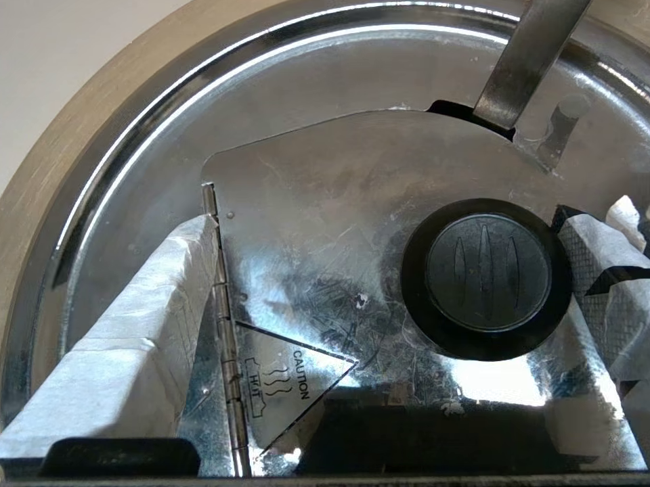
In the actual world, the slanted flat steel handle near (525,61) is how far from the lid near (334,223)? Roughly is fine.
8 cm
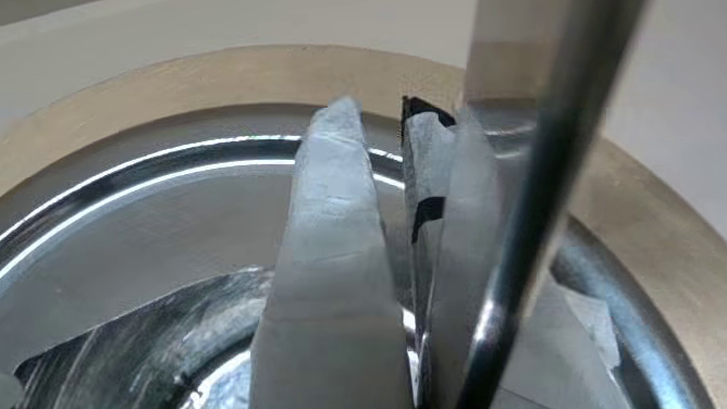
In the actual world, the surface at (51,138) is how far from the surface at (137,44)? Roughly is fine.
5 cm
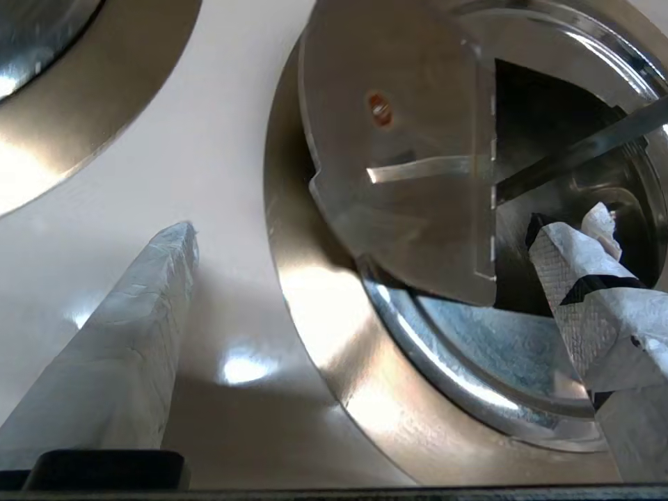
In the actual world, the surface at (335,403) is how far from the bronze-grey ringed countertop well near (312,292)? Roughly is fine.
4 cm
